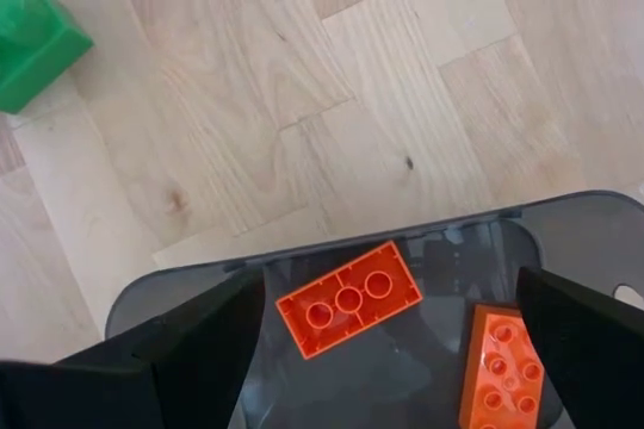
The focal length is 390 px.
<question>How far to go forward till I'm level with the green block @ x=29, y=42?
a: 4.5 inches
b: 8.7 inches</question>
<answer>a: 4.5 inches</answer>
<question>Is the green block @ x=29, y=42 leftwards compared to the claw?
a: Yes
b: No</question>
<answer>a: Yes</answer>
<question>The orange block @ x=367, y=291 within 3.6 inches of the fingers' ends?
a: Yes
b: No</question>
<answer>a: Yes</answer>
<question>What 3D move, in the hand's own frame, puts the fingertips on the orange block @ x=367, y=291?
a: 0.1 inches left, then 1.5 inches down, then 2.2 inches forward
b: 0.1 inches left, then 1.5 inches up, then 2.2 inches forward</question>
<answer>a: 0.1 inches left, then 1.5 inches down, then 2.2 inches forward</answer>
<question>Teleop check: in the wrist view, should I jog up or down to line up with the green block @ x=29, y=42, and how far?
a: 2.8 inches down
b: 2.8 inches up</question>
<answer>b: 2.8 inches up</answer>
